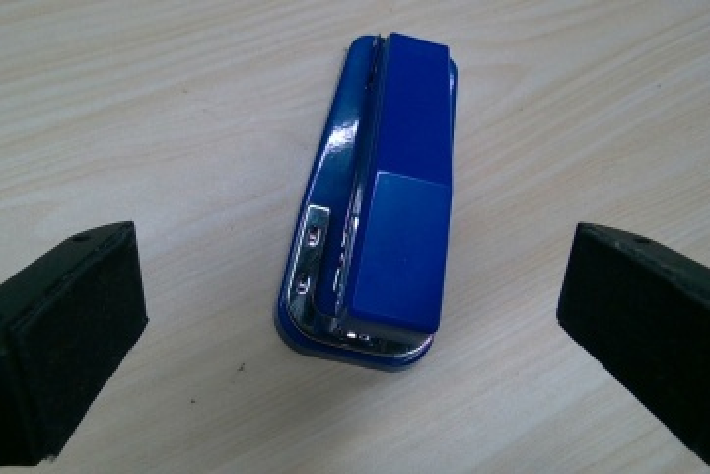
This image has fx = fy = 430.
> The blue stapler — real length?
12.3 centimeters
